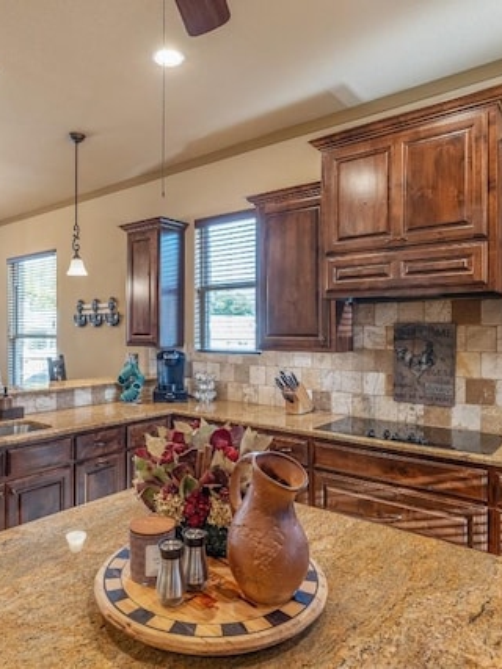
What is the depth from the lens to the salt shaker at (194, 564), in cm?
99.5
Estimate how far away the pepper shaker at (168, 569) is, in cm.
93.1
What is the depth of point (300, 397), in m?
3.287
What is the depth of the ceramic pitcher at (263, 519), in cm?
91.6
